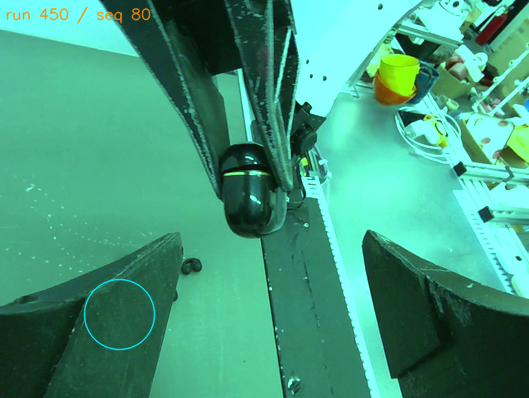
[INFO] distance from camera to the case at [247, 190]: 14.0 centimetres
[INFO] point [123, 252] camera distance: 41.1 centimetres
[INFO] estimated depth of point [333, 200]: 58.2 centimetres
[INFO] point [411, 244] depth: 58.1 centimetres
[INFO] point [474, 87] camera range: 297.4 centimetres
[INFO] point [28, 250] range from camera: 37.5 centimetres
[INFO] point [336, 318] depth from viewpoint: 45.2 centimetres
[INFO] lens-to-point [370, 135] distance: 73.0 centimetres
